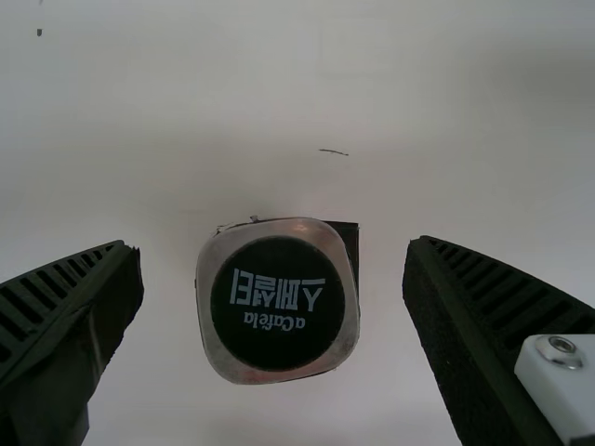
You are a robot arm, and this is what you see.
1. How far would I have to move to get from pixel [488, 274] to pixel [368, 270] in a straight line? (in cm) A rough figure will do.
18 cm
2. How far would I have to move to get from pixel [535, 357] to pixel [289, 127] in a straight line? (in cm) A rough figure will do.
25 cm
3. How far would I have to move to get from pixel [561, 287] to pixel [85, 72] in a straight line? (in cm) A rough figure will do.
41 cm
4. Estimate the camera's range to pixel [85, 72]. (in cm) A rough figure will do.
29 cm
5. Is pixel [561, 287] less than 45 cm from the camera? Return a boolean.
True
